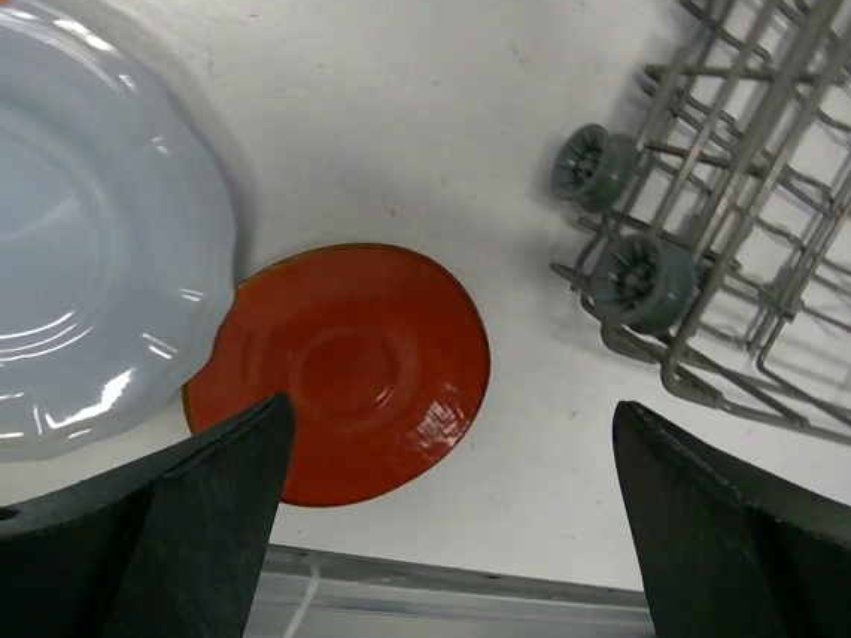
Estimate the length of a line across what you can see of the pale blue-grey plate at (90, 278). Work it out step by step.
True size ≈ 13.7 cm
Opposite edges: (118, 46), (118, 433)
Size in the image = 433 - 46 = 387 px
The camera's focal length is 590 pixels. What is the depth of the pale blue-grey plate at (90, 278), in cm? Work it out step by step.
Depth = focal length · true size / size in the image = 590 · 13.7 / 387 = 20.9 cm
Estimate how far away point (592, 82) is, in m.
0.24
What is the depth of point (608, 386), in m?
0.32
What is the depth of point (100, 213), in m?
0.19
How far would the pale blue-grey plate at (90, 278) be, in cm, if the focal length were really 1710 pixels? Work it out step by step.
Depth = focal length · true size / size in the image = 1710 · 13.7 / 387 = 60.5 cm
